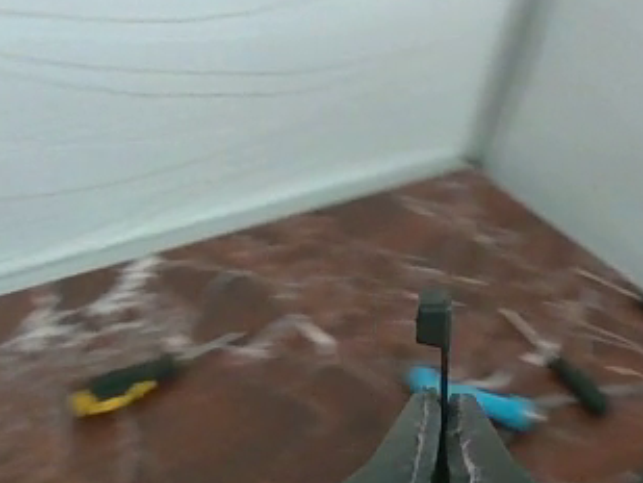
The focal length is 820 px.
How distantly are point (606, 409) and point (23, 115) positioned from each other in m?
0.51

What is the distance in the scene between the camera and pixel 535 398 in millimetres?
670

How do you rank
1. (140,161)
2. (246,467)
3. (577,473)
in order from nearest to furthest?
(246,467) < (577,473) < (140,161)

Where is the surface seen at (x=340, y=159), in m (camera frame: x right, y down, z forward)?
(0.023, -0.086, 0.884)

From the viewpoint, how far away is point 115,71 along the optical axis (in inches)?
25.92

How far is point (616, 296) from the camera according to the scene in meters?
0.82

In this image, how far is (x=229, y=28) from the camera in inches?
27.63

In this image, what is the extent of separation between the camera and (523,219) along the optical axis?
910 mm

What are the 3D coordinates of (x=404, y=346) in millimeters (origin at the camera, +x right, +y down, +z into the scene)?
(72, 91, 697)

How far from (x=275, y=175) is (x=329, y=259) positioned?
113 mm

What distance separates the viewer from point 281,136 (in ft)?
2.67

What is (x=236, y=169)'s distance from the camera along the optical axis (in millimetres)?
797

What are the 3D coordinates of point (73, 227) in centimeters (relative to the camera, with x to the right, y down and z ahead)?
(-20.3, -1.0, 71.8)

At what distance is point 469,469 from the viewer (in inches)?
3.92

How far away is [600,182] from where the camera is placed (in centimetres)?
93.0

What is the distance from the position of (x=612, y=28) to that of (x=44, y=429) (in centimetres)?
69.2

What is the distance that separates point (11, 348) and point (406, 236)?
38.7 centimetres

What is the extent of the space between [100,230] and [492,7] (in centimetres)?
48.4

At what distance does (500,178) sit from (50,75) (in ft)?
1.96

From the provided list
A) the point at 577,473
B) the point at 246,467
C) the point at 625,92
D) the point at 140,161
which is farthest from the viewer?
the point at 625,92

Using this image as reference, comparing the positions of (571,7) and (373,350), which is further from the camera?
(571,7)

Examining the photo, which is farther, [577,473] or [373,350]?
[373,350]
